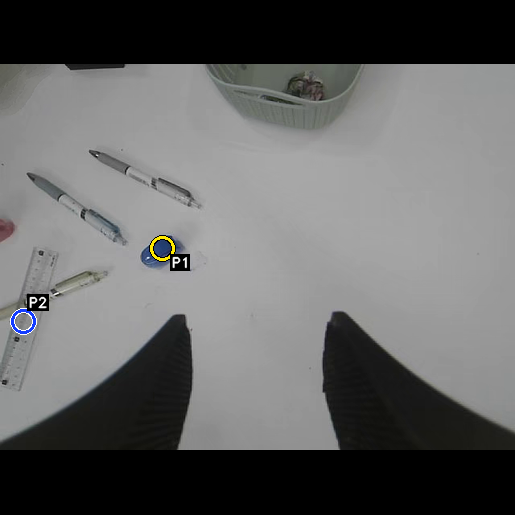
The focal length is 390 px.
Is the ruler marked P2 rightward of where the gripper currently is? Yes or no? No.
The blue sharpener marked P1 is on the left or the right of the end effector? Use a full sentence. With the gripper as reference, the blue sharpener marked P1 sits to the left.
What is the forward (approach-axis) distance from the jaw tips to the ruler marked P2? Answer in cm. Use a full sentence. The ruler marked P2 lies ahead of the gripper tips, along the gripper axis, by 27.8 centimeters.
